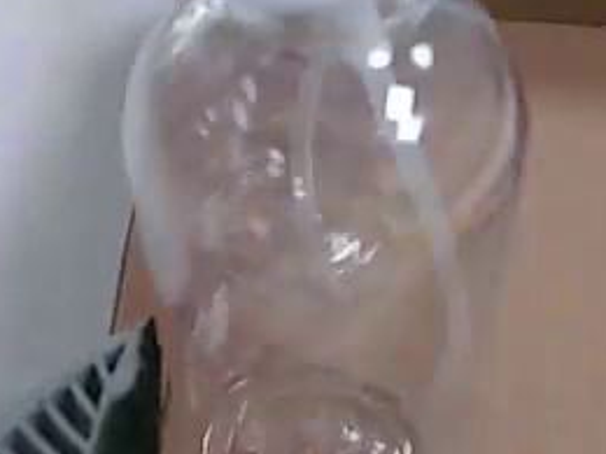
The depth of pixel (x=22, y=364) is 9 inches.
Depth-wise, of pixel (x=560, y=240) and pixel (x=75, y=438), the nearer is pixel (x=75, y=438).
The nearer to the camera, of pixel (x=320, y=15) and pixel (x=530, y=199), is pixel (x=320, y=15).
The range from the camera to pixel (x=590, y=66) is 11 inches.
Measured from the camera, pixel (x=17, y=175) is 10 inches away.
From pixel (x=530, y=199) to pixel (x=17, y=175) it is 5 inches.
